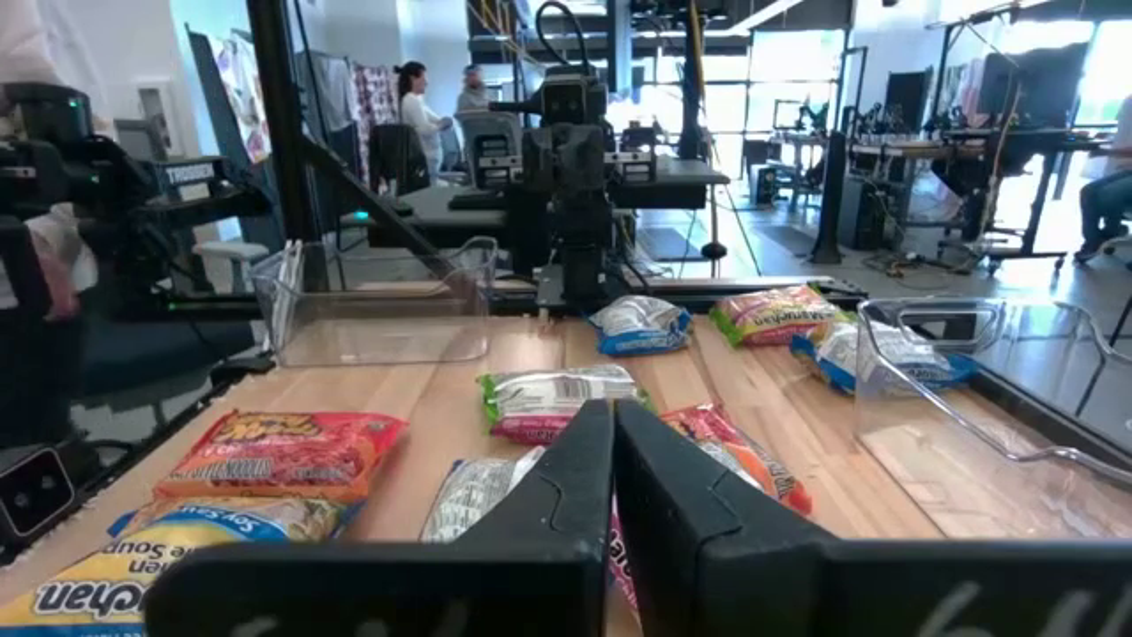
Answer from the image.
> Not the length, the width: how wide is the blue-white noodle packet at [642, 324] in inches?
around 4.2 in
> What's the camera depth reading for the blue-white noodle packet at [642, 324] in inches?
around 25.5 in
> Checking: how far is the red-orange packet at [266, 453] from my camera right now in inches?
around 15.0 in
